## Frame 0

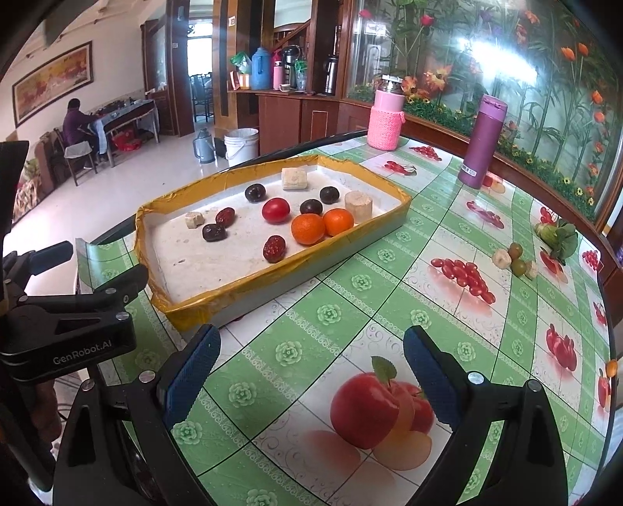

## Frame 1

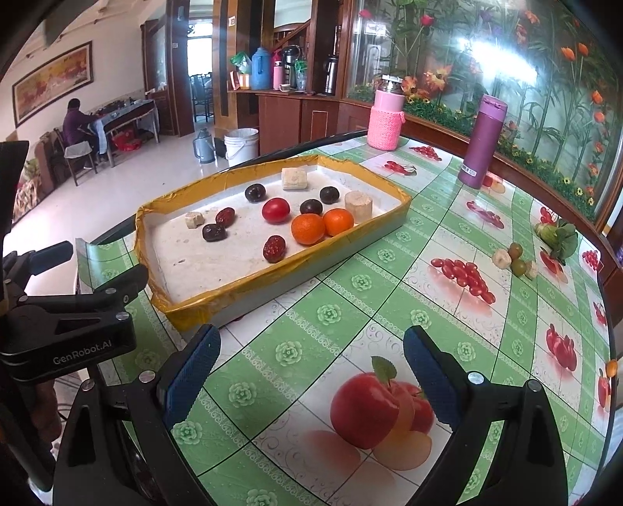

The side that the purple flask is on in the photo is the right.
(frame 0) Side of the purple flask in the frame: right.
